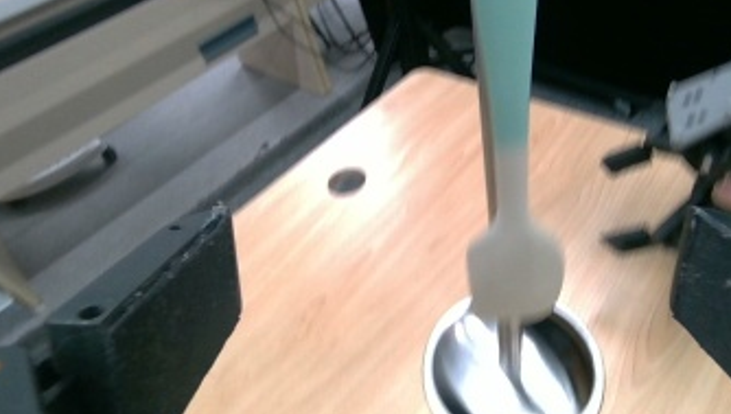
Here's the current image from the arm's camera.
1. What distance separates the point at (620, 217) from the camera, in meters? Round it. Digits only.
0.5
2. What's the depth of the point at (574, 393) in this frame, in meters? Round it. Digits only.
0.4
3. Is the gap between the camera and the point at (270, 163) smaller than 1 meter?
no
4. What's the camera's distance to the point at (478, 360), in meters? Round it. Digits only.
0.4
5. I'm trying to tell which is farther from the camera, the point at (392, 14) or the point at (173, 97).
point at (173, 97)
